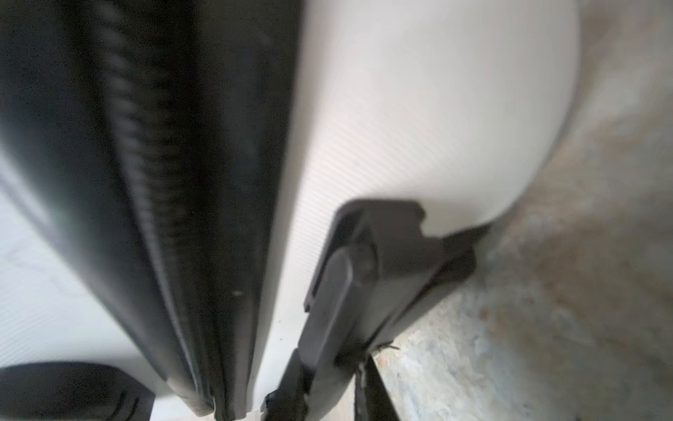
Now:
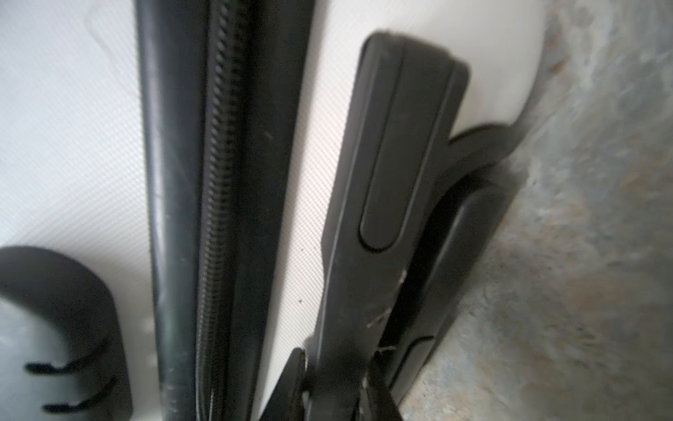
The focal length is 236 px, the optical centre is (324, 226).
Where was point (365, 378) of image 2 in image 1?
on the gripper
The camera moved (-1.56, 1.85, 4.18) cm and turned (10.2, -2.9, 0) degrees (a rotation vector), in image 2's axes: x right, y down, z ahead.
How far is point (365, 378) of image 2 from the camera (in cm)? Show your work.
Same point in image 1: it moves with the camera, so can't triangulate
Estimated depth ~ 7.4 cm
